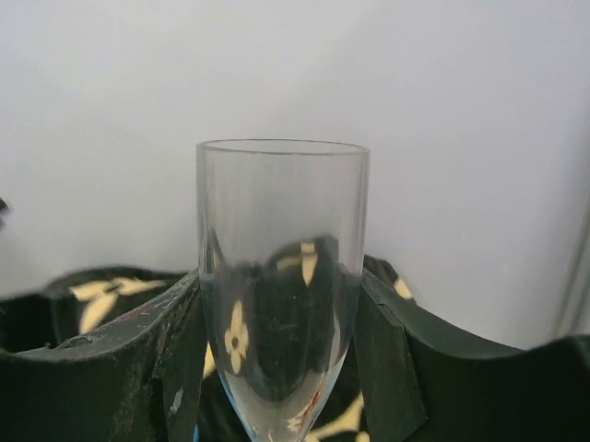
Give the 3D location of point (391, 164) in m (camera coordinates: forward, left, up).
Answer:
(0.544, -0.145, 0.090)

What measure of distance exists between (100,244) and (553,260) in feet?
2.558

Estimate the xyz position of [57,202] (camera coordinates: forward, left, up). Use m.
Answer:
(0.622, 0.413, 0.038)

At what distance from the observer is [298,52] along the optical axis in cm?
49.2

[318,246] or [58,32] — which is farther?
[58,32]

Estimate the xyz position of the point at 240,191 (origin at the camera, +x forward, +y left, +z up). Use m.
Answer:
(0.090, 0.014, 0.008)

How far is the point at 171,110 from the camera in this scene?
1.772 ft

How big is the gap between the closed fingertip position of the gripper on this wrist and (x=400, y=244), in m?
0.484

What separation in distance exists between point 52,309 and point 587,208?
676 mm

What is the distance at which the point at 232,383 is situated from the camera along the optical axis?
0.381ft

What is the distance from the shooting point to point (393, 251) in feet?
1.985

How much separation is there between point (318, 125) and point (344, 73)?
8.0cm

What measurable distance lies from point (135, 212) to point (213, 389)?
0.329 metres

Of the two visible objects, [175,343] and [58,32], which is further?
[58,32]

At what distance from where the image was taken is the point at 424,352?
69 mm

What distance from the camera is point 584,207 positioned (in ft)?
1.780

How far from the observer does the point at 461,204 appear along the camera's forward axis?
0.560 metres

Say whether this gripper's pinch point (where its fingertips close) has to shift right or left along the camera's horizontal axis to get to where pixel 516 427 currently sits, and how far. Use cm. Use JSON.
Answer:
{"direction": "right", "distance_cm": 3.3}

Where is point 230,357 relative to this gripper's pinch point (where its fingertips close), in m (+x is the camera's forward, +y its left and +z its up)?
(-0.038, 0.016, -0.021)

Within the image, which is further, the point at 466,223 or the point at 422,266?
the point at 422,266

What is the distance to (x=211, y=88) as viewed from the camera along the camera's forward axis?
522 mm

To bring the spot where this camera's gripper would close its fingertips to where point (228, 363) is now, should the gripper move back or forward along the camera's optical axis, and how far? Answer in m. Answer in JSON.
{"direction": "back", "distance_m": 0.037}

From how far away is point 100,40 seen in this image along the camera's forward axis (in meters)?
0.507

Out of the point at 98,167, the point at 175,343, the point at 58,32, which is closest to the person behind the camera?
the point at 175,343

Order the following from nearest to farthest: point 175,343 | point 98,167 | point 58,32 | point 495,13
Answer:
point 175,343, point 495,13, point 58,32, point 98,167
